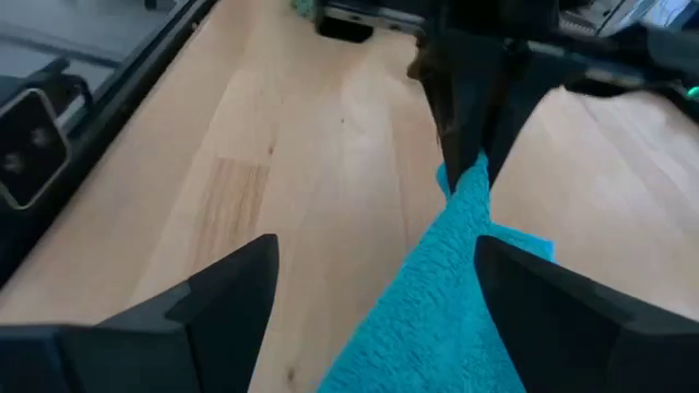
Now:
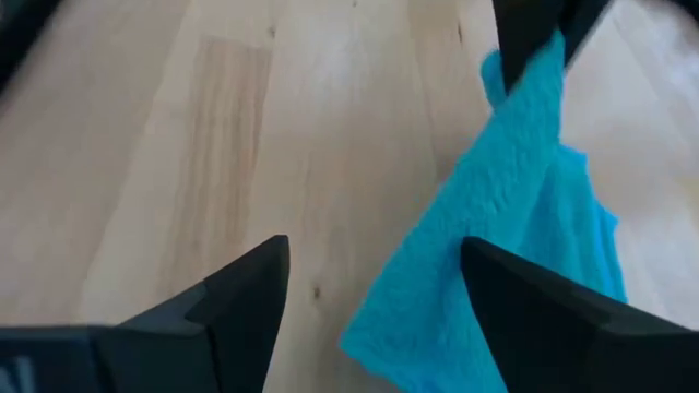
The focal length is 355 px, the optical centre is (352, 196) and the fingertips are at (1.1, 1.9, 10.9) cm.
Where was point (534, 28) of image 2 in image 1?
[465, 150]
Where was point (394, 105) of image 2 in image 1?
[373, 206]
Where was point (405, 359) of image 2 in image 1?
out of view
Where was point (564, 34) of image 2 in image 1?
[486, 153]
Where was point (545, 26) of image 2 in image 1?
[473, 148]
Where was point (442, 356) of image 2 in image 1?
out of view
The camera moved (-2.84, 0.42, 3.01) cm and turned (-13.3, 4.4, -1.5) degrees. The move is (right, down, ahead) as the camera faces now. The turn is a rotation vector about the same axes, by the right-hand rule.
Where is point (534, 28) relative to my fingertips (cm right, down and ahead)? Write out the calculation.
In image 1: (465, 150)
Lens distortion: small
Without the rotation = (465, 150) rotated by (13.3, -4.4, 1.5) degrees = (443, 67)
Disparity in x = 443 - 534 = -91 px
Pixels from centre = 443 - 352 = 91 px
Depth = (focal length × move right - pixels from centre × move ahead) / disparity = (355 × (-2.84) - 91 × 3.01) / (-91) = (-1008.2 - 273.91) / (-91) = -1282.11 / (-91) = 14.1 cm
Right of the camera = (x - centre x) × depth / focal length = (534 - 352) × 14.1 / 355 = 7.2 cm
Down from the camera = (y - centre y) × depth / focal length = (28 - 196) × 14.1 / 355 = -6.7 cm
Offset = (right, down, depth) - fingertips = (7.2, -6.7, 14.1) - (1.1, 1.9, 10.9) = (6.1, -8.6, 3.2) cm
Would the fingertips close on that exact spot? no
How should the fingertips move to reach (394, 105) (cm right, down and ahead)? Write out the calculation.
In image 1: (373, 206)
Lens distortion: small
Without the rotation = (373, 206) rotated by (13.3, -4.4, 1.5) degrees = (347, 123)
Disparity in x = 347 - 394 = -47 px
Pixels from centre = 347 - 352 = -5 px
Depth = (focal length × move right - pixels from centre × move ahead) / disparity = (355 × (-2.84) - (-5) × 3.01) / (-47) = (-1008.2 - (-15.05)) / (-47) = -993.15 / (-47) = 21.1 cm
Right of the camera = (x - centre x) × depth / focal length = (394 - 352) × 21.1 / 355 = 2.5 cm
Down from the camera = (y - centre y) × depth / focal length = (105 - 196) × 21.1 / 355 = -5.4 cm
Offset = (right, down, depth) - fingertips = (2.5, -5.4, 21.1) - (1.1, 1.9, 10.9) = (1.4, -7.3, 10.2) cm
Would the fingertips close on that exact spot? no
